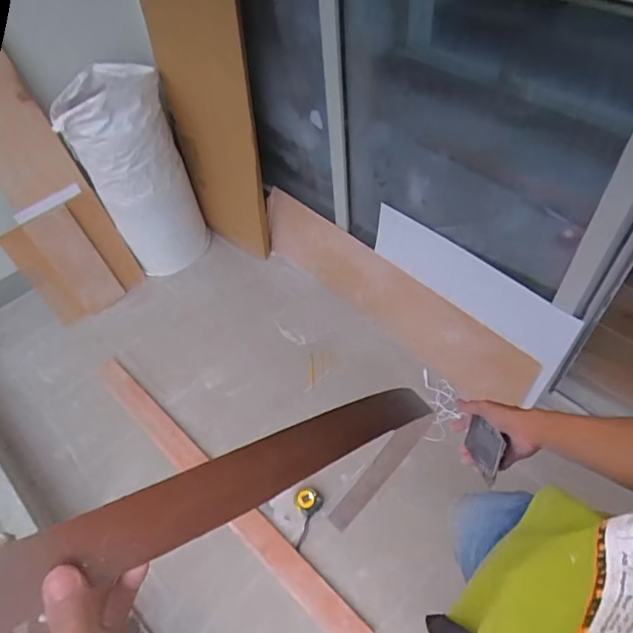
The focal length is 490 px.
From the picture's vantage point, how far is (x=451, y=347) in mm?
1557

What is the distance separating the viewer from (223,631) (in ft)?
3.909

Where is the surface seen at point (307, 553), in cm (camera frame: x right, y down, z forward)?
(-2.4, 62.3, 130.1)

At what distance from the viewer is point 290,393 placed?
64.10 inches

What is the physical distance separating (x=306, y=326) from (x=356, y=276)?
249mm

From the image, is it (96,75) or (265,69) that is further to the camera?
(96,75)

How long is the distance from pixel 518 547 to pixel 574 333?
0.909 meters

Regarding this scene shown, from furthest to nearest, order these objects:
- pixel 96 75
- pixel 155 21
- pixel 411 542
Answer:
pixel 96 75
pixel 155 21
pixel 411 542

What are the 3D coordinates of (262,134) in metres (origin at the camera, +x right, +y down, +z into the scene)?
(-0.186, -0.622, 1.691)

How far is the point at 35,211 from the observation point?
1653 mm

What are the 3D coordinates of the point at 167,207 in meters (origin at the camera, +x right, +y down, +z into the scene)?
(-0.536, -0.394, 1.784)

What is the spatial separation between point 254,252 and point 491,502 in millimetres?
1591

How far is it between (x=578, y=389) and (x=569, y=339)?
0.344 m

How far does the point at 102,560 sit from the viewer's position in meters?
0.289

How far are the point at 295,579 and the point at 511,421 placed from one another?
0.853 meters

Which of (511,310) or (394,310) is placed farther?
(394,310)

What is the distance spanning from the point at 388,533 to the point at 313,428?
1.014m

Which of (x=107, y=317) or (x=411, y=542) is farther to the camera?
(x=107, y=317)

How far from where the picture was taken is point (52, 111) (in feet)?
5.080

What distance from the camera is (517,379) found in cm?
139.8

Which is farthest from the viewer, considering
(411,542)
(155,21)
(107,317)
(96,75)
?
(107,317)

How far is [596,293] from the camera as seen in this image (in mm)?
1142

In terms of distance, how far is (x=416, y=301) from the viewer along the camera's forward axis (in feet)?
5.160
